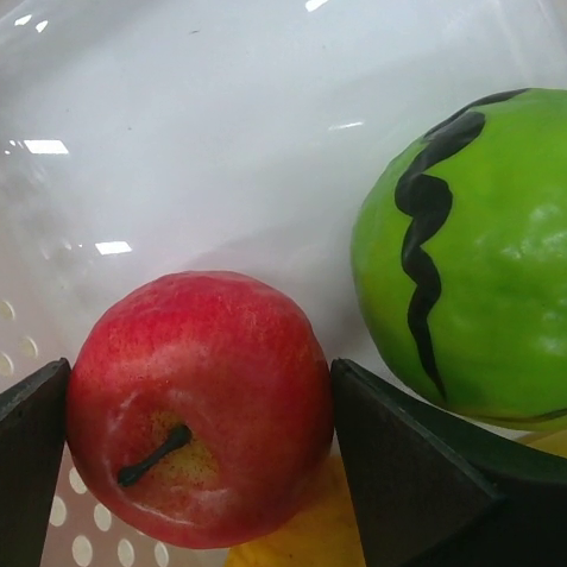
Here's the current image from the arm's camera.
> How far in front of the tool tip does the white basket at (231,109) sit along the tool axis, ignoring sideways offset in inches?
3.0
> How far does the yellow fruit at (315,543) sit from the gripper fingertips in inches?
2.1
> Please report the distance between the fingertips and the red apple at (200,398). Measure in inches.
1.4
